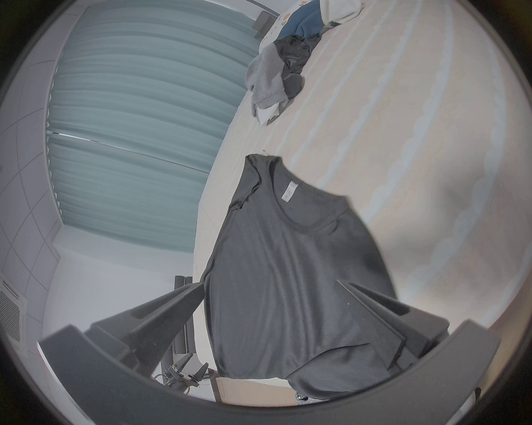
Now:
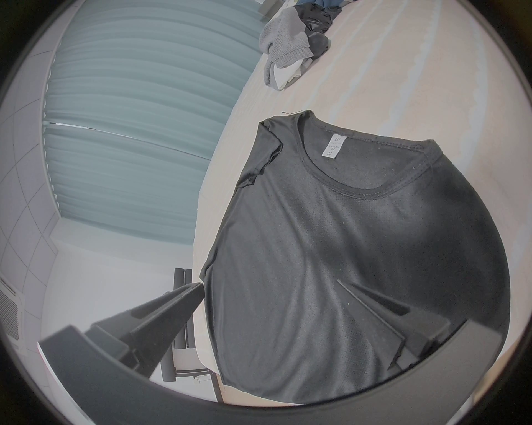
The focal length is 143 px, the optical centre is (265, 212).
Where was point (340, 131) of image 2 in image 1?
[295, 179]
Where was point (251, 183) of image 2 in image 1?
[239, 207]
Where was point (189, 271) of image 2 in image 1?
[190, 278]
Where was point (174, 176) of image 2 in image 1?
[175, 188]
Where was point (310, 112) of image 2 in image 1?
[279, 158]
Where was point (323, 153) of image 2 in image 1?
[282, 196]
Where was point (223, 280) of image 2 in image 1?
[219, 285]
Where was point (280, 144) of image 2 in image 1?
[259, 179]
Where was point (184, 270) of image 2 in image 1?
[184, 277]
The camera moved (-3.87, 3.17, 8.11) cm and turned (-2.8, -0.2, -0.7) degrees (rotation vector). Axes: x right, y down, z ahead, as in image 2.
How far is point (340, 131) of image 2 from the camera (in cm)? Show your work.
Same point in image 1: (295, 179)
Lens distortion: too large to triangulate
Estimated depth ≈ 14.3 cm
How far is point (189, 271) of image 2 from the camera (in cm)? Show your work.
Same point in image 1: (190, 278)
Lens distortion: too large to triangulate
Estimated depth ≈ 203.9 cm
